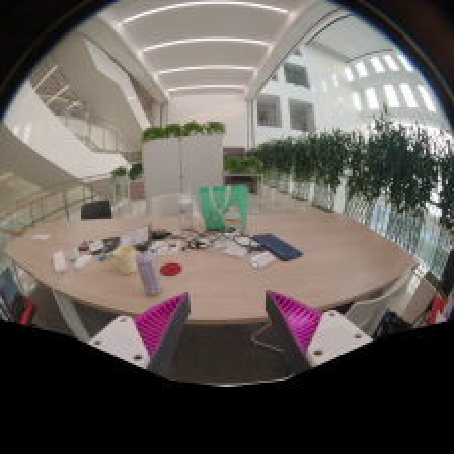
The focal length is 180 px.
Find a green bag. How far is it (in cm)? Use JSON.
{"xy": [223, 207], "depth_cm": 100.4}
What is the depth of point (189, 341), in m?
1.09
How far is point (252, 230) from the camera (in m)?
1.05
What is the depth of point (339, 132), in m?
2.27
